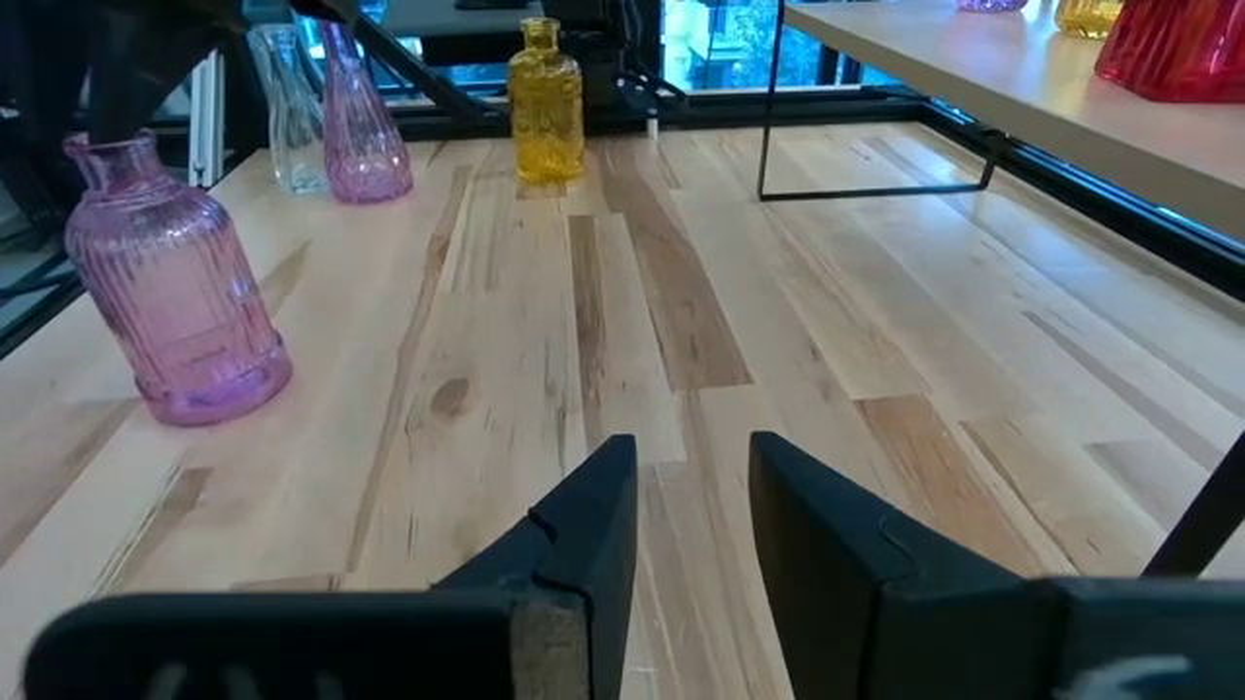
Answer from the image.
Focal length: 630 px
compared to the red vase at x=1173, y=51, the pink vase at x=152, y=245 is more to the left in this shot.
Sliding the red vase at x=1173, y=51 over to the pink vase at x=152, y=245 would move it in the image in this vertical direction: down.
